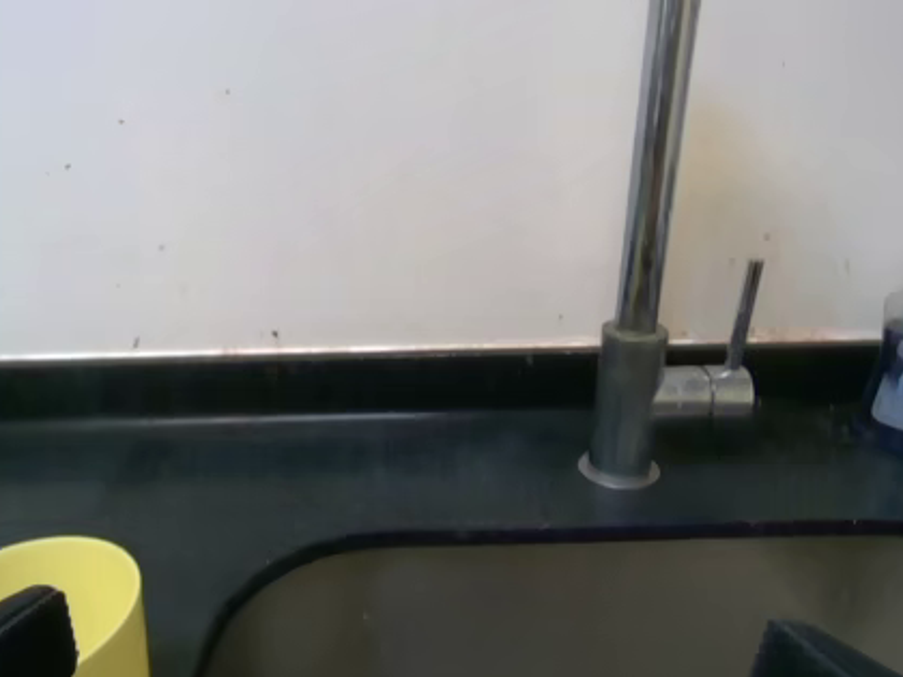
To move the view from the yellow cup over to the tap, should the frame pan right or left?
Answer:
Right
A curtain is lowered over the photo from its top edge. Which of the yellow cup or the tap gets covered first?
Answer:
The tap
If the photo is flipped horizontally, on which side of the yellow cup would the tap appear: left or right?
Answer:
Left
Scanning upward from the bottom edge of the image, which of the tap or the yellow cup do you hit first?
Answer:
The yellow cup
